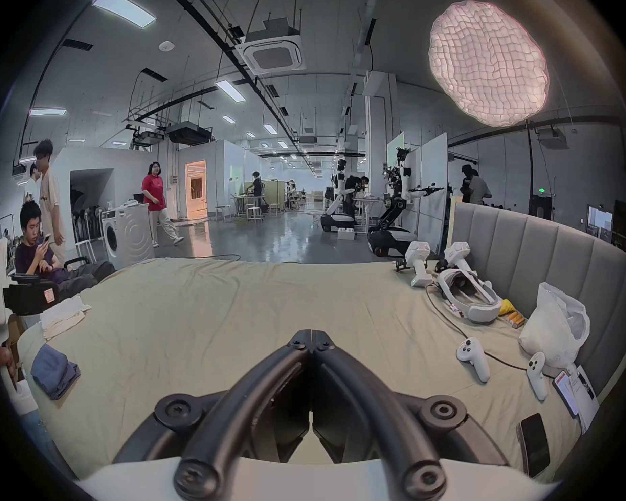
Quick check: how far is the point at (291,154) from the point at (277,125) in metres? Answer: The straight-line distance between the point at (291,154) and the point at (277,125) is 1.38 m.
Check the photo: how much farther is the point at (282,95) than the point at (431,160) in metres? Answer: Seen from the camera, the point at (282,95) lies further off than the point at (431,160) by about 3.15 m.
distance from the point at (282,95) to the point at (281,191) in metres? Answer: In the real scene, the point at (282,95) and the point at (281,191) are separated by 3.75 m, point to point.
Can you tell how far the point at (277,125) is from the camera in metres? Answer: In camera coordinates, the point at (277,125) has a depth of 6.31 m.
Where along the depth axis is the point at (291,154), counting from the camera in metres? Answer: By my estimate, the point at (291,154) is 6.62 m from the camera.
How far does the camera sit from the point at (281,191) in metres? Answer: The photo places the point at (281,191) at a depth of 6.56 m.
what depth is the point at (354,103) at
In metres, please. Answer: In camera coordinates, the point at (354,103) has a depth of 5.34 m.
